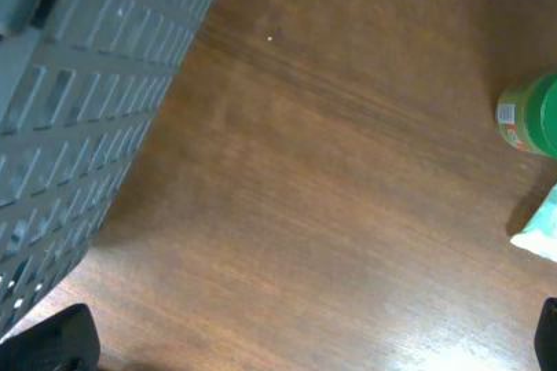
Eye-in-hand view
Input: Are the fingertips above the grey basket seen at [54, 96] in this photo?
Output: nope
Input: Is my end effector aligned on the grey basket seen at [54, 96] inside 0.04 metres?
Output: nope
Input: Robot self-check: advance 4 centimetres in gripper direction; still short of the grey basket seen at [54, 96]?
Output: yep
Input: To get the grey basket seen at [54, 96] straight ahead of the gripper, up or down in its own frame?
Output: up
